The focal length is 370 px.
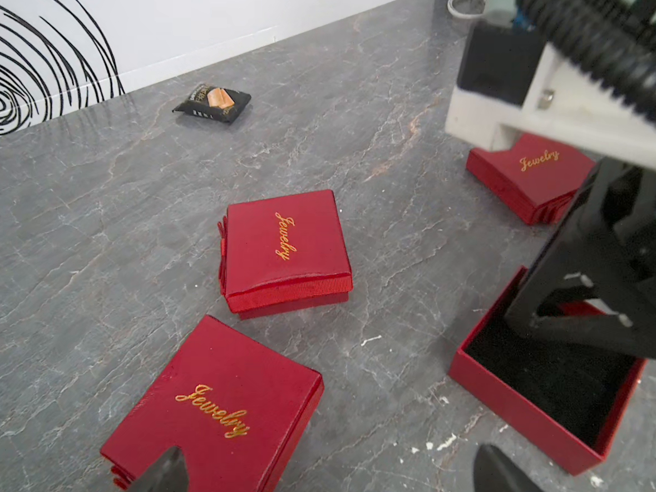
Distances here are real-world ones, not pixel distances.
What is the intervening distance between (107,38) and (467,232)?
0.508 meters

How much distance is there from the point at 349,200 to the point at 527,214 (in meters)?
0.153

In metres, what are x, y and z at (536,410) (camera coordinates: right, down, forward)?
(0.109, 0.080, 0.194)

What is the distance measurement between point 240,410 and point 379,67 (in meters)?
0.452

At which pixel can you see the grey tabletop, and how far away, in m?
[30,200], 0.372 m

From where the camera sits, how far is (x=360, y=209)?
340 mm

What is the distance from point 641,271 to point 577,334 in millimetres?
57

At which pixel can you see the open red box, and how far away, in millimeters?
(515, 421), 214 millimeters

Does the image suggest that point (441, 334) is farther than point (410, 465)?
Yes

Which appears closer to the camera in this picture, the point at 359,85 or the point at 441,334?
the point at 441,334

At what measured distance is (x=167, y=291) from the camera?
0.294 metres

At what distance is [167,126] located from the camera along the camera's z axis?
17.43 inches

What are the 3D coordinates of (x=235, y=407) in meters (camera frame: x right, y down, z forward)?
(-0.050, 0.081, 0.200)

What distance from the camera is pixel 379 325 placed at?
26.6cm

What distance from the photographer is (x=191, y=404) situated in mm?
202

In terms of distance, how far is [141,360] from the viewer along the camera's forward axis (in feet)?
0.851

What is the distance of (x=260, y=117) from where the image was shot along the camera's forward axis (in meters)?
0.444

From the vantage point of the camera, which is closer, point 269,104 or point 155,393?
point 155,393

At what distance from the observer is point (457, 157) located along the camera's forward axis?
1.246 feet
